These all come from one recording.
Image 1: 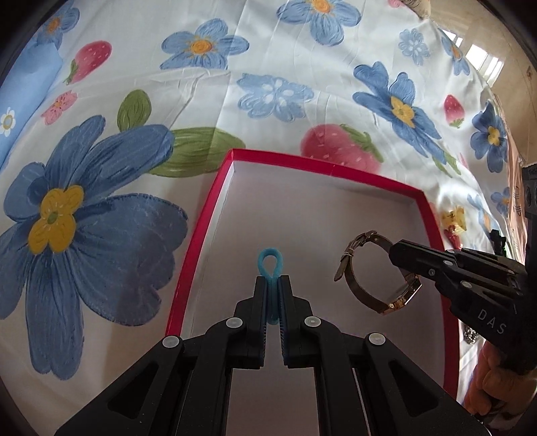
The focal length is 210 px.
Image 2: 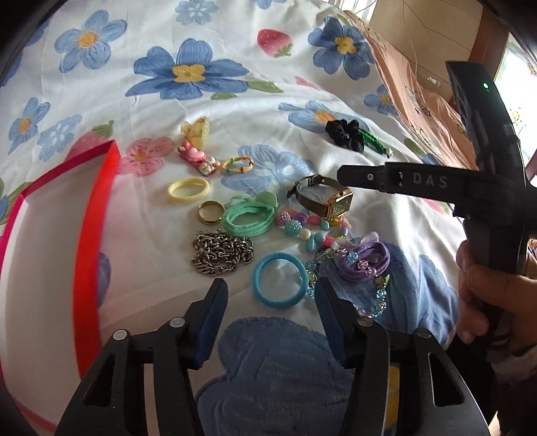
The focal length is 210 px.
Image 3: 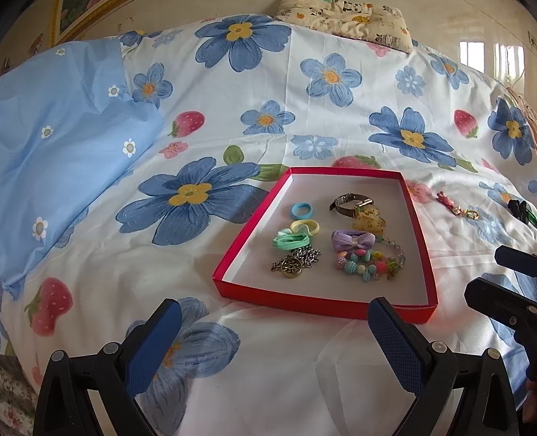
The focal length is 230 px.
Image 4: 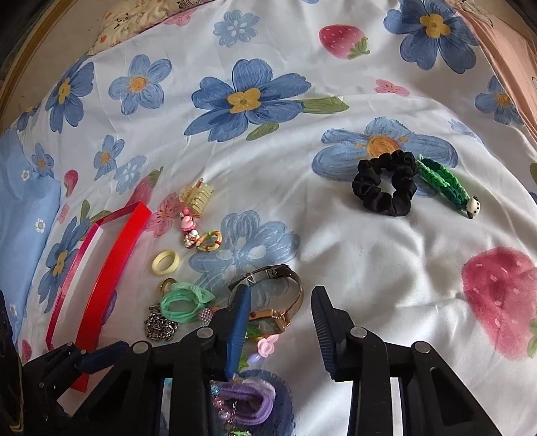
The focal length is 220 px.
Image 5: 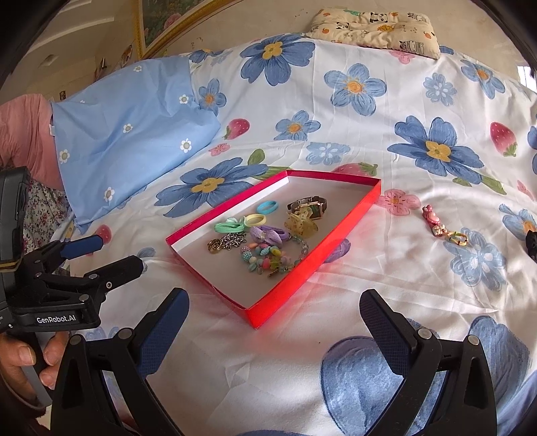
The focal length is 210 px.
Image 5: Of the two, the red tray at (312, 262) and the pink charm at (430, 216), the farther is the pink charm.
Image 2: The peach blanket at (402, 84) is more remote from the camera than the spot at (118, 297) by 21.6 inches.
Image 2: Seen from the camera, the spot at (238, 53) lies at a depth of 15.8 inches.
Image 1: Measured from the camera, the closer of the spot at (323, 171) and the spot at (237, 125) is the spot at (323, 171).
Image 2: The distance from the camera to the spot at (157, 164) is 7.8 inches.
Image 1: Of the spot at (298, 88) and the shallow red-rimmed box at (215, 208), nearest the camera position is the shallow red-rimmed box at (215, 208).
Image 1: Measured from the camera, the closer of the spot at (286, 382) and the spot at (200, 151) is the spot at (286, 382).
